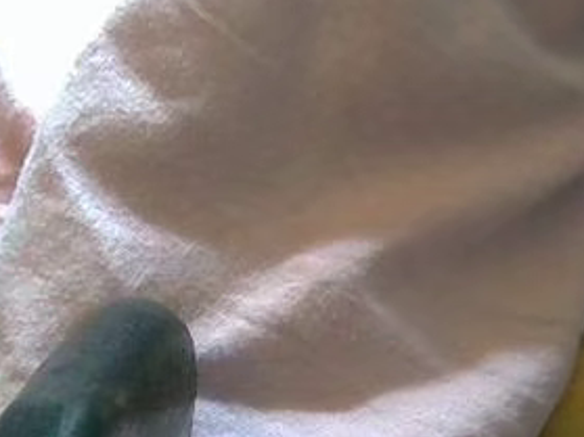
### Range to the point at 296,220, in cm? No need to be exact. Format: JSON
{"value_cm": 11}

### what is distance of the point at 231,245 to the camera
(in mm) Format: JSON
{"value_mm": 110}

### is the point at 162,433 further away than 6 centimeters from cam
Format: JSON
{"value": true}

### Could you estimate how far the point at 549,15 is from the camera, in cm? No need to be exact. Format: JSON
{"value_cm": 11}

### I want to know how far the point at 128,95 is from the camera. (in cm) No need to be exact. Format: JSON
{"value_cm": 11}

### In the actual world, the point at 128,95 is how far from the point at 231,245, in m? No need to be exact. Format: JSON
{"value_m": 0.02}

